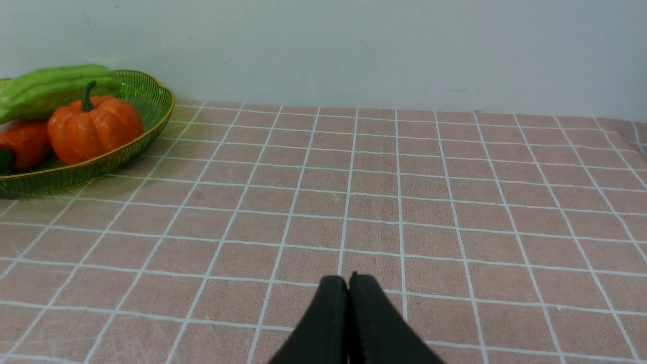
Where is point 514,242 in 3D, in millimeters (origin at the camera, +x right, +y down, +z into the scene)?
(156, 45, 395)

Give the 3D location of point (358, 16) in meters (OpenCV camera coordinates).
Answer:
(0.029, -0.198, 0.524)

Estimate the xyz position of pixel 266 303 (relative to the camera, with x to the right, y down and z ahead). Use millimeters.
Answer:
(-49, 82, 334)

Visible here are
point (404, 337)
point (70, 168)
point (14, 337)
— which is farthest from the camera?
point (70, 168)

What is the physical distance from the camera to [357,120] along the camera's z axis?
0.577 meters

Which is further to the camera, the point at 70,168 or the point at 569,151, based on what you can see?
the point at 569,151

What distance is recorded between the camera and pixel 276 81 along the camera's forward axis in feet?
1.915

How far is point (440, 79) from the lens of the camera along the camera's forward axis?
0.569 meters

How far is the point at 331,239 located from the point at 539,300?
0.167 metres

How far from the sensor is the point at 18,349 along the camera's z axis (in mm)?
294

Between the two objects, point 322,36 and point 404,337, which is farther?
point 322,36

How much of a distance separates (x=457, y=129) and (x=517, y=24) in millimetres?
133

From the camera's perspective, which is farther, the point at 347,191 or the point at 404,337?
the point at 347,191

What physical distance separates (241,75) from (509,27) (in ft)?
1.062

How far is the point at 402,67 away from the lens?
562 millimetres

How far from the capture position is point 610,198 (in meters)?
0.452

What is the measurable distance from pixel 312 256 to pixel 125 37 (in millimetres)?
380

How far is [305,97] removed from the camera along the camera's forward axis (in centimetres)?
59.5

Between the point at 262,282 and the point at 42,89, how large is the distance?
0.928ft

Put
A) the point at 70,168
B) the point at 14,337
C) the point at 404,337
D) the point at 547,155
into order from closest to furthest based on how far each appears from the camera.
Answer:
the point at 404,337 < the point at 14,337 < the point at 70,168 < the point at 547,155

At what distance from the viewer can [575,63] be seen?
1.794 feet

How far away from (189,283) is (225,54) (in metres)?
0.322

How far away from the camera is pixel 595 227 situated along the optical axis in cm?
41.3
